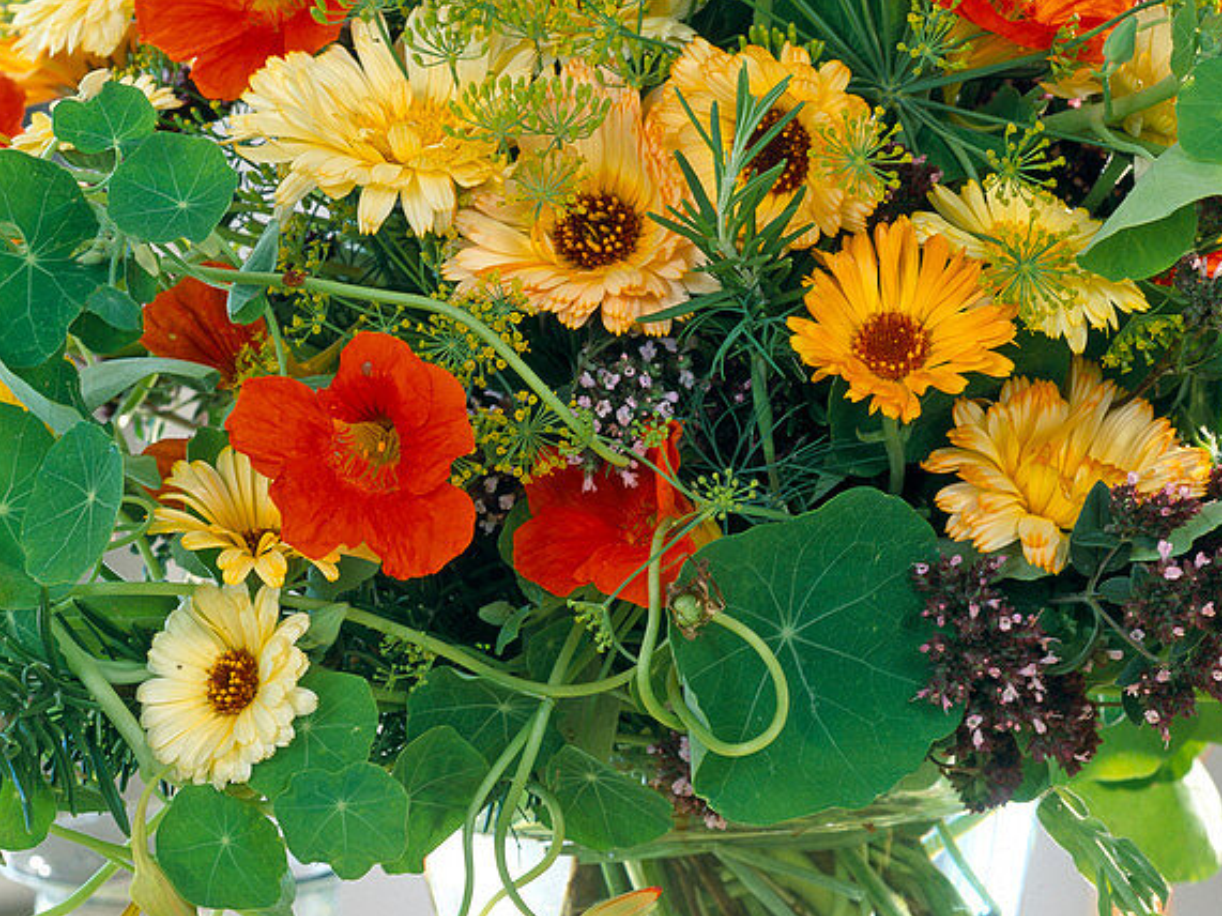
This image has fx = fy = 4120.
How much jaw opening does the green leaf at <820, 655> require? (Unit: inches) -> ~3.1 in
